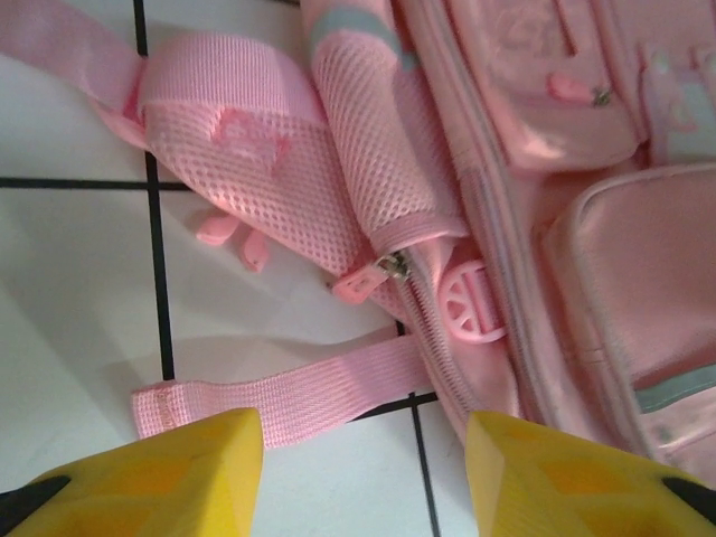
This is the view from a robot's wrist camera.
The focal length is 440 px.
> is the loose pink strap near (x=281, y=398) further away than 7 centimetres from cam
yes
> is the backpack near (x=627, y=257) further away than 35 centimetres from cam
no
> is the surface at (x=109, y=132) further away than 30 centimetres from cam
no
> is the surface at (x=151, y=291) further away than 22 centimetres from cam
no
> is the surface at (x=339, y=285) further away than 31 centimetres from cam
no
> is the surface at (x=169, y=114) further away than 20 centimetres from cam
no
